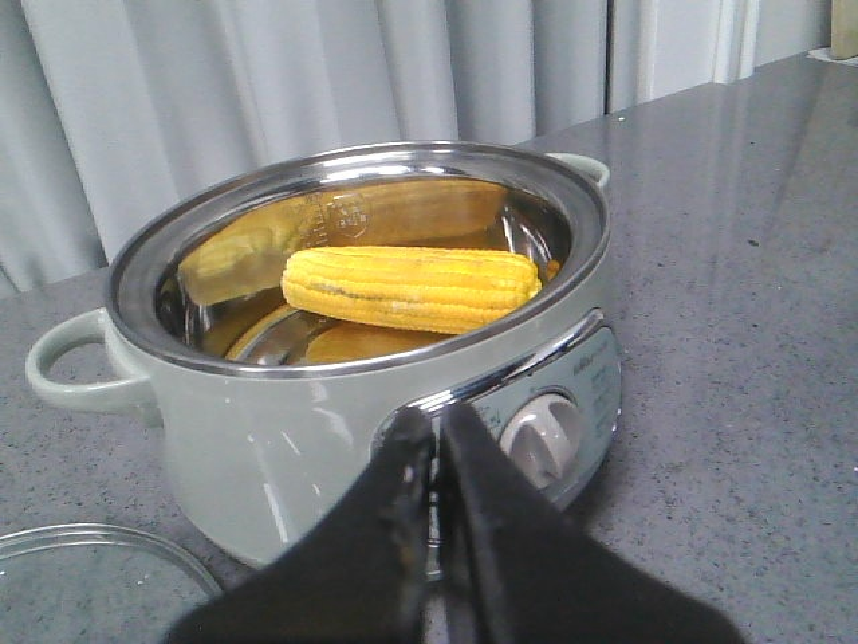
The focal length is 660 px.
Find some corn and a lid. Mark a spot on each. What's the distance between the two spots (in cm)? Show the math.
Corn: at (400, 287), depth ≈ 36.6 cm
Lid: at (78, 582), depth ≈ 33.4 cm
Offset in the image plane ≈ 21.8 cm
Depth offset = 36.6 - 33.4 = 3.2 cm
Distance = √(offset in the image plane² + depth offset²) = √(21.8² + 3.2²) = 22.0 cm
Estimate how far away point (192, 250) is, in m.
0.367
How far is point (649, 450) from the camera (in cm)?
36.4
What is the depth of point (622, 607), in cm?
5.5
